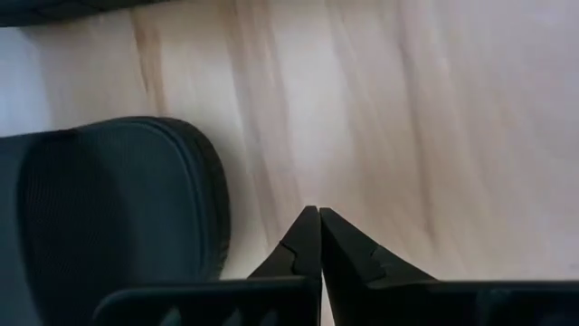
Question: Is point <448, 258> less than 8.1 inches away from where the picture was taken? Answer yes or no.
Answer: yes

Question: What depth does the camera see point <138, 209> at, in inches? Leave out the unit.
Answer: 5.1

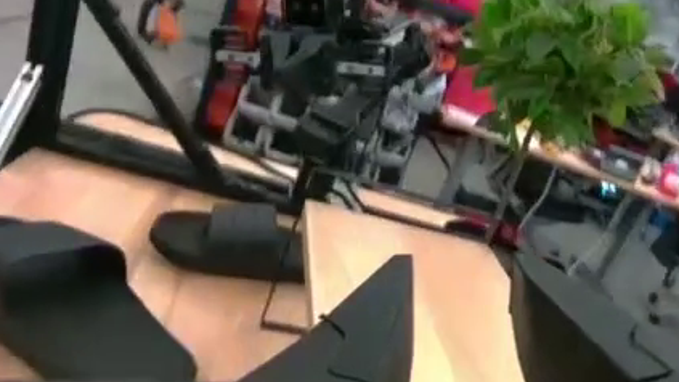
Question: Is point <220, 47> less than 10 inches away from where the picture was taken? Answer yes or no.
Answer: no

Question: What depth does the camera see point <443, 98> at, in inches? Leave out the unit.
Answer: 89.8

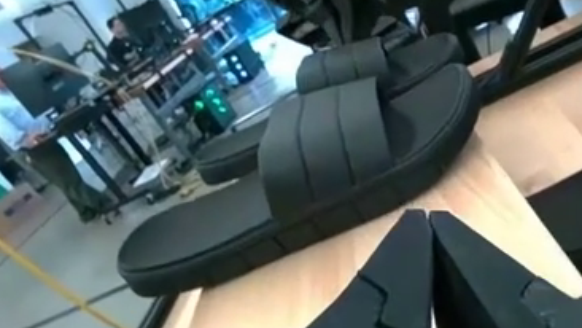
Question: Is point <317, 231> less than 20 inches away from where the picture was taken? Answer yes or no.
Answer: yes

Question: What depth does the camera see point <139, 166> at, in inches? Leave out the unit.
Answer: 182.9

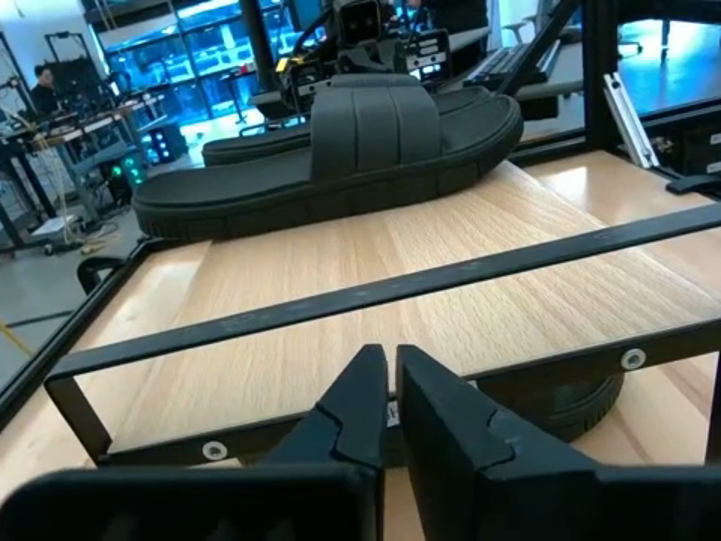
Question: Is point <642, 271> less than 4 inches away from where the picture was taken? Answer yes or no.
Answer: no

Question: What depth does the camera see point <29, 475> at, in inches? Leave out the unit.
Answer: 15.3

